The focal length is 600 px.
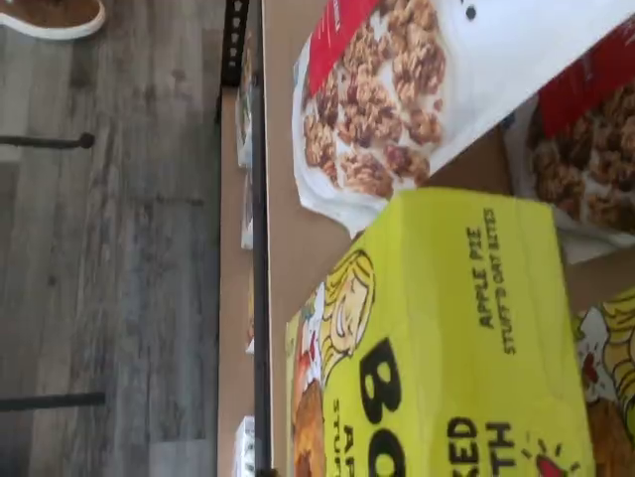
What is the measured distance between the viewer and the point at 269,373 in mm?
298

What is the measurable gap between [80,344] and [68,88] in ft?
1.645

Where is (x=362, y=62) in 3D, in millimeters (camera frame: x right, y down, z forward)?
(16, -79, 254)

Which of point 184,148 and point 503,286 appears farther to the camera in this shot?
point 184,148

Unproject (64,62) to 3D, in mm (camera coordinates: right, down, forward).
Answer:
(-508, -363, 1172)

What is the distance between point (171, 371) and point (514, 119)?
2.547 feet

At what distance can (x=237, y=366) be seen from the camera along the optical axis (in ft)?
3.082

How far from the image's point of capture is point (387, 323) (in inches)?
6.31

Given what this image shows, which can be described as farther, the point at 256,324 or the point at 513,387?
the point at 256,324

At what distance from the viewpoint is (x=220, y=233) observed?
3.599 ft

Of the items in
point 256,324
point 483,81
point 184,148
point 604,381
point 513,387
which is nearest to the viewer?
point 513,387

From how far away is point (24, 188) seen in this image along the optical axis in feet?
3.459

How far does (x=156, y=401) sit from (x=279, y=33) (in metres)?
0.739

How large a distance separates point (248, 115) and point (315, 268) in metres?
0.656

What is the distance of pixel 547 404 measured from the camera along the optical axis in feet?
0.485

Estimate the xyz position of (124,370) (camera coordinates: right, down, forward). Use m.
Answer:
(-0.325, 0.194, 0.970)

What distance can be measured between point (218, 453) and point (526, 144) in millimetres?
704

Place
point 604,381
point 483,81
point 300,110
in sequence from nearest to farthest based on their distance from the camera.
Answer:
point 483,81
point 604,381
point 300,110

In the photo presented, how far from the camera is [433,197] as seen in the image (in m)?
0.165

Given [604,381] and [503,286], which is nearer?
[503,286]

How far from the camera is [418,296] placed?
154 mm

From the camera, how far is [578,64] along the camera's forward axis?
0.308 m

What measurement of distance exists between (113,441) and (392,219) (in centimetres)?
88.8
